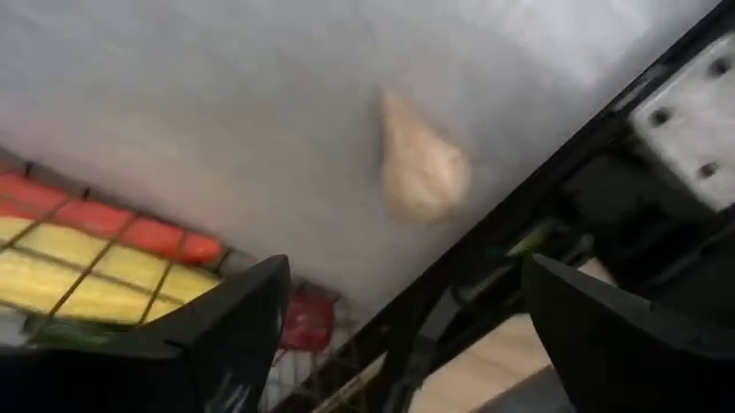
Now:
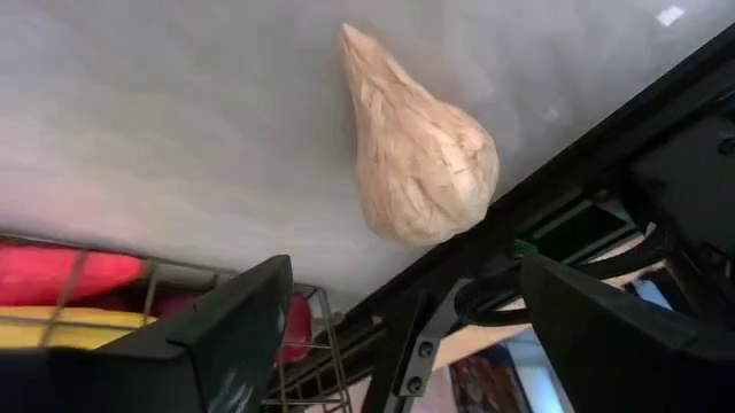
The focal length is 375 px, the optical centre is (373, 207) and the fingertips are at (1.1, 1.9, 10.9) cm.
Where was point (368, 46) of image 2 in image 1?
[398, 104]
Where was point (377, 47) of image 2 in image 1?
[403, 105]
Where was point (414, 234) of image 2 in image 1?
[416, 205]
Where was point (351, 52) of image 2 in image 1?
[388, 107]
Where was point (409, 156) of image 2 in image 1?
[415, 159]
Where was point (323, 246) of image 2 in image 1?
[353, 251]
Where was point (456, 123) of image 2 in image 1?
[444, 145]
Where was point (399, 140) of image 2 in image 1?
[410, 151]
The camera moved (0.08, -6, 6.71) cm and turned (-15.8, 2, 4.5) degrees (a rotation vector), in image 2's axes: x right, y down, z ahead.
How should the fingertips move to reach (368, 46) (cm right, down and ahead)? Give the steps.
Same point in image 1: (398, 104)
Lens distortion: small
Without the rotation = (398, 104) rotated by (15.8, -2, -4.5) degrees = (374, -21)
Parallax in y = -21 - 46 = -67 px
Pixels from centre = -21 - 207 = -228 px
Depth = (focal length · move down - pixels from centre · move ahead) / parallax = (375 · (-6) - (-228) · 6.71) / (-67) = (-2250 - (-1529.88)) / (-67) = -720.12 / (-67) = 10.7 cm
Right of the camera = (x - centre x) · depth / focal length = (368 - 373) · 10.7 / 375 = -0.1 cm
Down from the camera = (y - centre y) · depth / focal length = (46 - 207) · 10.7 / 375 = -4.6 cm
Offset = (right, down, depth) - fingertips = (-0.1, -4.6, 10.7) - (1.1, 1.9, 10.9) = (-1.2, -6.5, -0.2) cm
Between the fingers? no
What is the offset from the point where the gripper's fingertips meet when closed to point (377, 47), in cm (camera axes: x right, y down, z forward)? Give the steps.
Same point in image 1: (403, 105)
Lens distortion: small
Without the rotation = (403, 105) rotated by (15.8, -2, -4.5) degrees = (379, -20)
Parallax in y = -20 - 47 = -67 px
Pixels from centre = -20 - 207 = -227 px
Depth = (focal length · move down - pixels from centre · move ahead) / parallax = (375 · (-6) - (-227) · 6.71) / (-67) = (-2250 - (-1523.17)) / (-67) = -726.83 / (-67) = 10.8 cm
Right of the camera = (x - centre x) · depth / focal length = (377 - 373) · 10.8 / 375 = 0.1 cm
Down from the camera = (y - centre y) · depth / focal length = (47 - 207) · 10.8 / 375 = -4.6 cm
Offset = (right, down, depth) - fingertips = (0.1, -4.6, 10.8) - (1.1, 1.9, 10.9) = (-1.0, -6.5, -0.1) cm
Between the fingers? no
